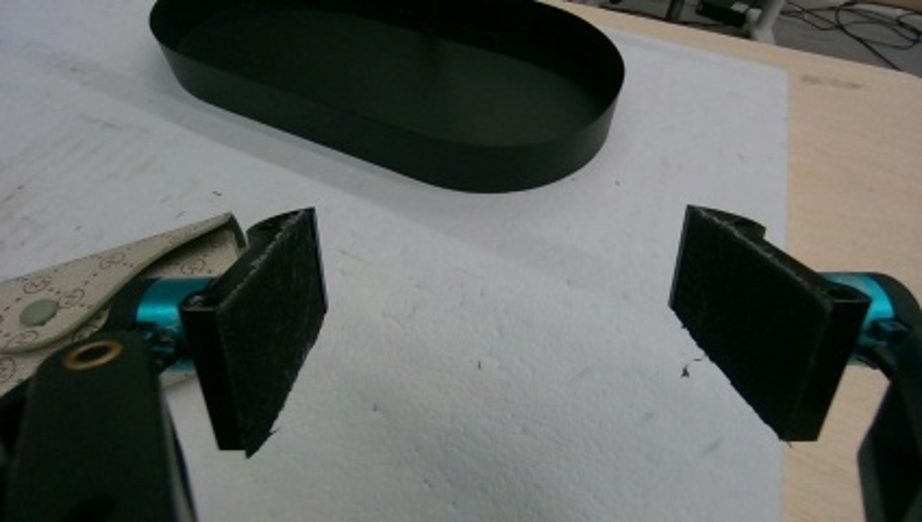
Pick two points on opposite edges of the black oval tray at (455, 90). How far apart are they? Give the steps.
Actual size ≈ 24.2 cm
Edge pixels: (198, 95), (616, 95)
Size in pixels = 616 - 198 = 418 px
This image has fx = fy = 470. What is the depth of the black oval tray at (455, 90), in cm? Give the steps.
Depth = focal length · actual size / size in pixels = 470 · 24.2 / 418 = 27.2 cm
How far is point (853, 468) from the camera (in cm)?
16.3
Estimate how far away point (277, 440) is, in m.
0.160
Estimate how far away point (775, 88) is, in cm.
31.0
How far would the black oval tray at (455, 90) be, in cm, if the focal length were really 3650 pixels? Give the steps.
Depth = focal length · actual size / size in pixels = 3650 · 24.2 / 418 = 211.3 cm
